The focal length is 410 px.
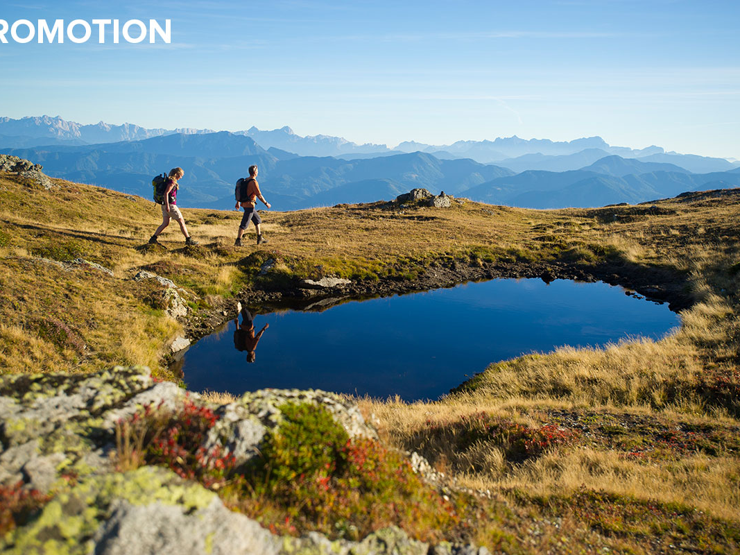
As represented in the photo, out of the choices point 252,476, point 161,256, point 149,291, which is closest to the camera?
point 252,476

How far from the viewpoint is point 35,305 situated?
12.8m

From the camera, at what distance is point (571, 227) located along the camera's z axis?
48221mm

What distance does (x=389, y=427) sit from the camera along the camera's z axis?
10575 mm

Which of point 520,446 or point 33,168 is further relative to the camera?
point 33,168

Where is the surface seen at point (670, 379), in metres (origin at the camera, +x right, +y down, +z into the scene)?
(9.53, 3.23, 13.19)

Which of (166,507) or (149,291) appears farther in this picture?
(149,291)

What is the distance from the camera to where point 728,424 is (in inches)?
409

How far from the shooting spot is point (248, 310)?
2072cm

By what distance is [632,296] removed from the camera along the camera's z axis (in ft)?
90.2

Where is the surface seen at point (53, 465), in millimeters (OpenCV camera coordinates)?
(-3337, 1980, 4164)

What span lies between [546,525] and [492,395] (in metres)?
7.64

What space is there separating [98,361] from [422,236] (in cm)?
3081

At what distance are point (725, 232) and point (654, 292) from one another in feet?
47.9

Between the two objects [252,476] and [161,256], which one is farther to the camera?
[161,256]

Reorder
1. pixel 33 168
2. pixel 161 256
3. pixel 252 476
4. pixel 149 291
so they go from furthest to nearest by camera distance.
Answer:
pixel 33 168, pixel 161 256, pixel 149 291, pixel 252 476

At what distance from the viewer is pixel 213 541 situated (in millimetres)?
3838

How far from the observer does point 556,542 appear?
19.4ft

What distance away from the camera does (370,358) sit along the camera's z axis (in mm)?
16743

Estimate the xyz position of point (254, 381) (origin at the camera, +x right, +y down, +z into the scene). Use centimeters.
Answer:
(-405, 364, 1402)

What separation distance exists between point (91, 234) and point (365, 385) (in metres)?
22.8

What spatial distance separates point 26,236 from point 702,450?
93.3 feet

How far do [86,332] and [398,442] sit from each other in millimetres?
10759
